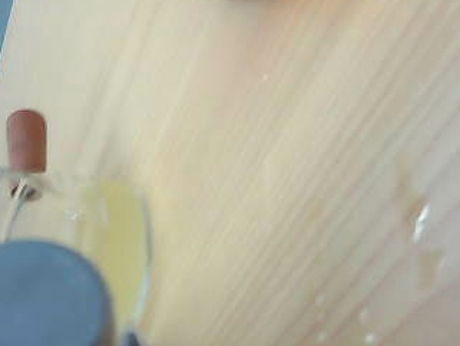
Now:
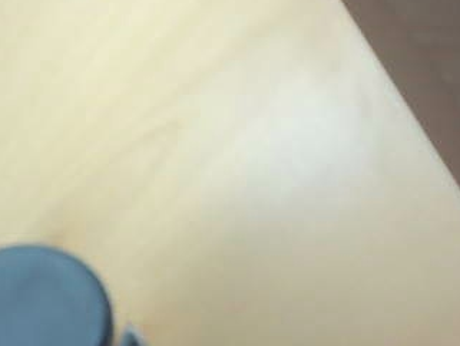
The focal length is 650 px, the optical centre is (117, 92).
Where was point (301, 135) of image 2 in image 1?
out of view
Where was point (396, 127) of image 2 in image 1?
out of view
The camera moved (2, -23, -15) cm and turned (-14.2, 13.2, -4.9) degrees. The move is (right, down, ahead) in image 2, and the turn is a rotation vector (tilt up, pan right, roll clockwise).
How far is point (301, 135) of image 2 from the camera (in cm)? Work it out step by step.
In image 1: out of view, so can't triangulate
Depth by eye ≈ 23.3 cm
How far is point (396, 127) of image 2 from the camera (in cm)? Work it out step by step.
In image 1: out of view, so can't triangulate
Depth by eye ≈ 20.2 cm
